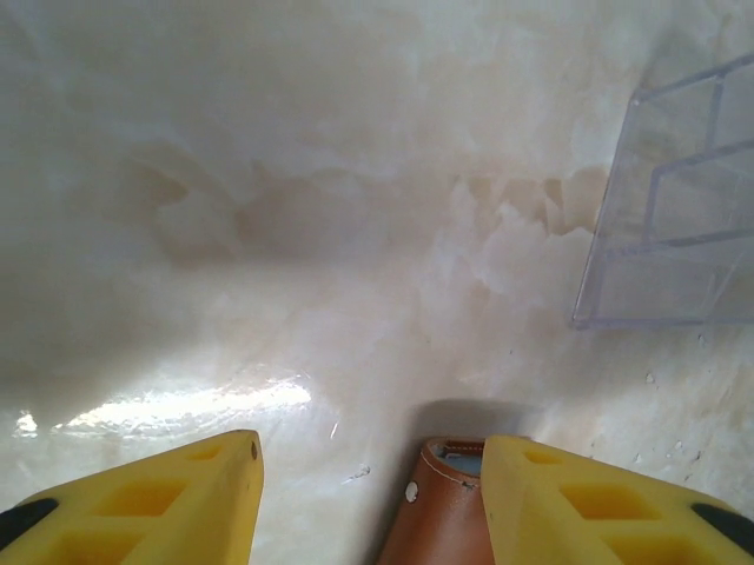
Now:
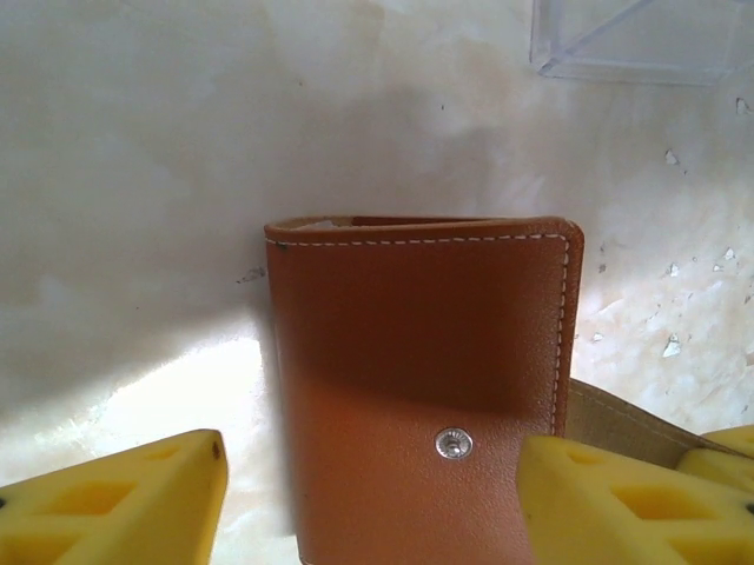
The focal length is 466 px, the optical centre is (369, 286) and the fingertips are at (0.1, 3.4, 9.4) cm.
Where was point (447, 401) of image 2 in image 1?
out of view
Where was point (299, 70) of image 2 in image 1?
[430, 333]
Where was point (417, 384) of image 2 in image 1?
out of view
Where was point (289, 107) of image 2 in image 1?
[417, 357]
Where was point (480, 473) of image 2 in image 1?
out of view
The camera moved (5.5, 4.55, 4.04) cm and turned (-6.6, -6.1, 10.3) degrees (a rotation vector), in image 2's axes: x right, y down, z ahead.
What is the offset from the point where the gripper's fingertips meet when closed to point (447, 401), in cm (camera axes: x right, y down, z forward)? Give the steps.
Same point in image 1: out of view, so can't triangulate
Estimated depth ≈ 10.8 cm
Right of the camera = (x - centre x) · depth / focal length = (447 - 369) · 10.8 / 466 = 1.8 cm
Down from the camera = (y - centre y) · depth / focal length = (401 - 286) · 10.8 / 466 = 2.7 cm
From the fingertips = (right, down, depth) - fingertips = (1.8, 2.7, 10.8) - (0.1, 3.4, 9.4) = (1.7, -0.7, 1.4) cm
Between the fingers? no
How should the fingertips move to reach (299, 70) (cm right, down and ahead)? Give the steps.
Same point in image 1: (430, 333)
Lens distortion: small
With the camera's turn undone = (430, 333) rotated by (6.6, 6.1, -10.3) degrees = (484, 263)
Parallax in y = 263 - 70 = 193 px
Pixels from centre = 263 - 286 = -23 px
Depth = (focal length · move down - pixels from centre · move ahead) / parallax = (466 · 4.55 - (-23) · 4.04) / 193 = (2120.3 - (-92.92)) / 193 = 2213.22 / 193 = 11.5 cm
Right of the camera = (x - centre x) · depth / focal length = (299 - 369) · 11.5 / 466 = -1.7 cm
Down from the camera = (y - centre y) · depth / focal length = (70 - 286) · 11.5 / 466 = -5.3 cm
From the fingertips = (right, down, depth) - fingertips = (-1.7, -5.3, 11.5) - (0.1, 3.4, 9.4) = (-1.8, -8.7, 2.1) cm
Between the fingers? no
